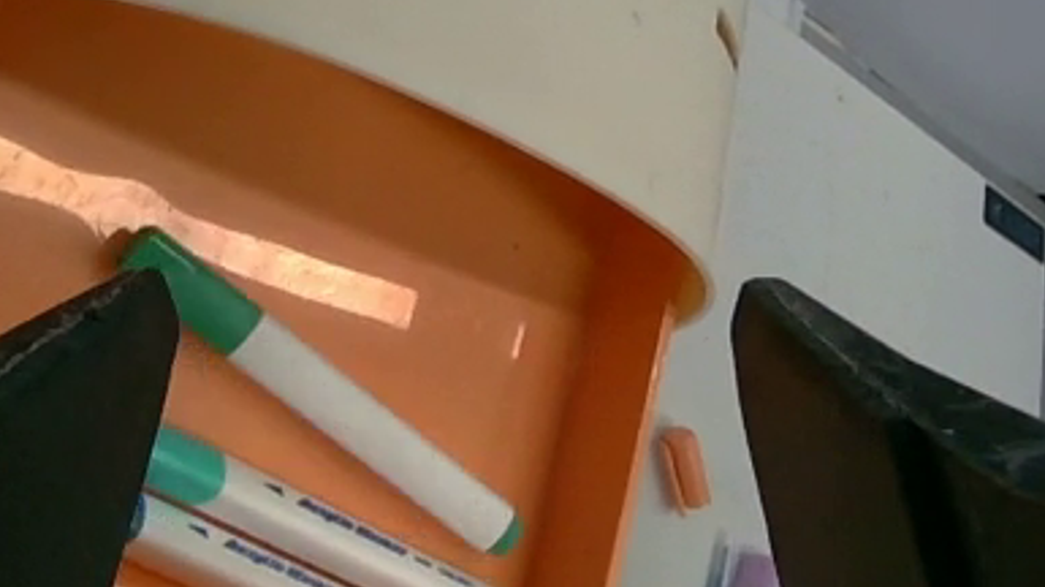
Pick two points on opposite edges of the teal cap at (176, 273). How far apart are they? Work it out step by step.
True span ≈ 3.1 cm
Edge pixels: (137, 237), (246, 338)
Span in pixels = √((246 - 137)² + (338 - 237)²) = 149 px
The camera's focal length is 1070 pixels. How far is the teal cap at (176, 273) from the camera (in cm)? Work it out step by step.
Depth = focal length · true span / span in pixels = 1070 · 3.1 / 149 = 22.3 cm
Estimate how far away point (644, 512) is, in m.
0.556
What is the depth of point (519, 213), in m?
0.284
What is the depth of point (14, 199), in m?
0.205
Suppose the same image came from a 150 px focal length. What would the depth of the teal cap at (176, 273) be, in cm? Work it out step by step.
Depth = focal length · true span / span in pixels = 150 · 3.1 / 149 = 3.1 cm
